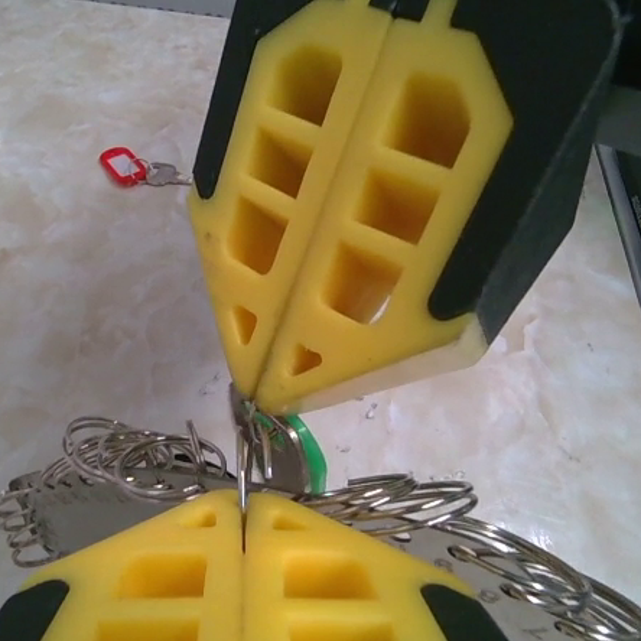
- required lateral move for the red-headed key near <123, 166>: left
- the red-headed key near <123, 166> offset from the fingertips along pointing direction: 32.7 cm
